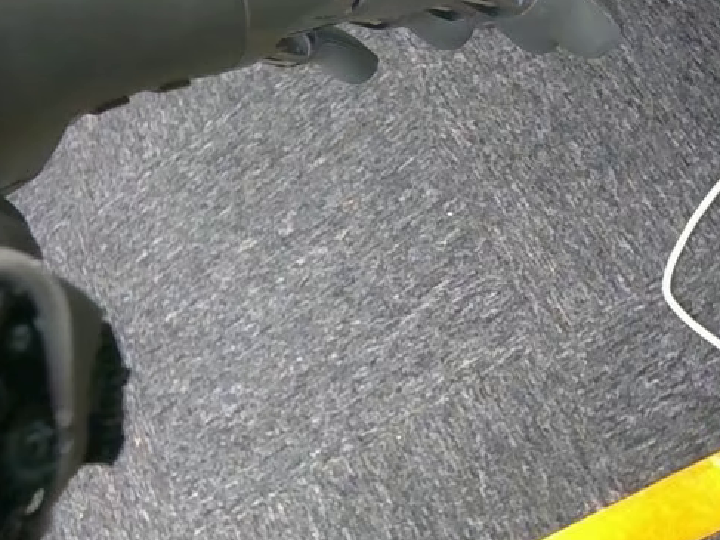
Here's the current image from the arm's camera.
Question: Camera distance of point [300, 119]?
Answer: 859 millimetres

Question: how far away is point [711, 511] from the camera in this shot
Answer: 537 millimetres

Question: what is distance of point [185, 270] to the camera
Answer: 908 millimetres

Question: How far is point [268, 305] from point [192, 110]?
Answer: 320 millimetres

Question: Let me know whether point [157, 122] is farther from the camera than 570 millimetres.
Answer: Yes

